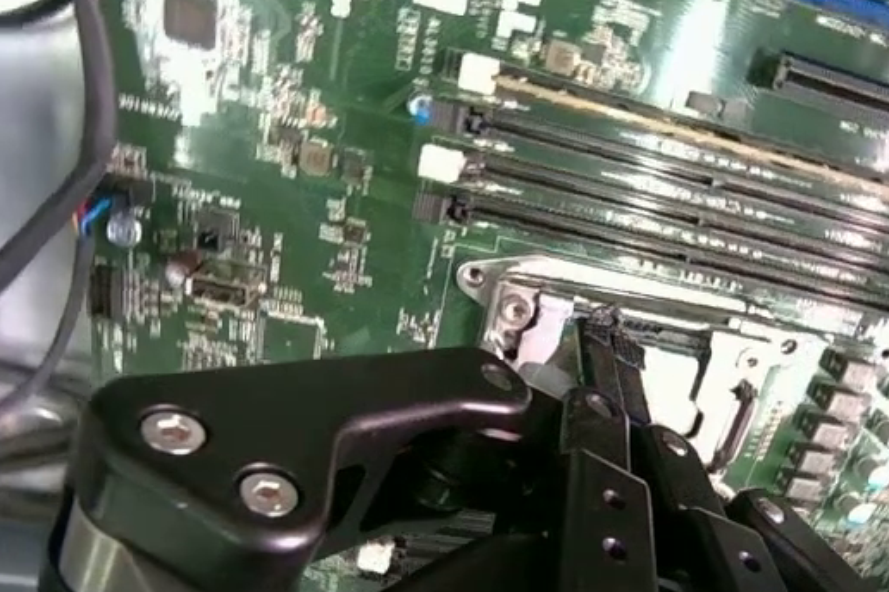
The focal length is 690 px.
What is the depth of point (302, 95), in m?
0.160
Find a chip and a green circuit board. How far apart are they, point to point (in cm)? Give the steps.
Chip: pixel (192, 30), depth ≈ 15.2 cm
Green circuit board: pixel (276, 126), depth ≈ 16.2 cm
Difference in the image plane ≈ 2.3 cm
Depth difference = 16.2 - 15.2 = 1.0 cm
Distance = √(difference in the image plane² + depth difference²) = √(2.3² + 1.0²) = 2.5 cm
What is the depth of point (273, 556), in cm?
6.9
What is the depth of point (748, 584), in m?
0.090
